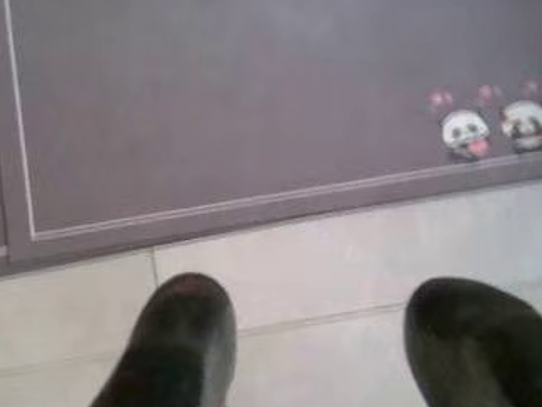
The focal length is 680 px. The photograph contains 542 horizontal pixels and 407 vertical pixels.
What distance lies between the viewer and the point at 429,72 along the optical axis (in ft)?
2.361

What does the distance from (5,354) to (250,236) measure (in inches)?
10.72

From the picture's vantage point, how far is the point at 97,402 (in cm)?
6.7

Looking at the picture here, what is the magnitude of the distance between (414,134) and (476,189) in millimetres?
84

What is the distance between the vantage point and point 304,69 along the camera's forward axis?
720 mm

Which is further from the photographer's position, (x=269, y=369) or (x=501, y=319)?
(x=269, y=369)

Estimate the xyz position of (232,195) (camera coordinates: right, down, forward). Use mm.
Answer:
(-39, -6, 690)

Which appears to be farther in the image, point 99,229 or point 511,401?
point 99,229

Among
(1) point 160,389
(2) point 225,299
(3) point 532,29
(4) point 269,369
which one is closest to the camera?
(1) point 160,389

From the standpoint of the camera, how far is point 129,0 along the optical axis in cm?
73.5

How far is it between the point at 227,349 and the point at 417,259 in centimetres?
60.9

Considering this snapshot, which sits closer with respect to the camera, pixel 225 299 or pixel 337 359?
pixel 225 299

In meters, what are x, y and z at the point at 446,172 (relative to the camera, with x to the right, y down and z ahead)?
(0.178, -0.030, 0.696)

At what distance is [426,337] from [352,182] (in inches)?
23.90

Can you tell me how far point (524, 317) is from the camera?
7.7 centimetres

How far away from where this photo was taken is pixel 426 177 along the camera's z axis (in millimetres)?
695

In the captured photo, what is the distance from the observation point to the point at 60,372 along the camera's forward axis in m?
0.652

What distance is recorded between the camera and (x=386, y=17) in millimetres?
734

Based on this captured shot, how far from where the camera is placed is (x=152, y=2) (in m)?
0.735

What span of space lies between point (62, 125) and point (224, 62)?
0.181 m

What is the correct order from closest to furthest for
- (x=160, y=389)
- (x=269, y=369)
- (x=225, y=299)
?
(x=160, y=389)
(x=225, y=299)
(x=269, y=369)

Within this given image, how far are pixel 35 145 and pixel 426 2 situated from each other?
43.6cm

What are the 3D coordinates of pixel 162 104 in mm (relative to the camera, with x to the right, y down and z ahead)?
(-113, -102, 710)
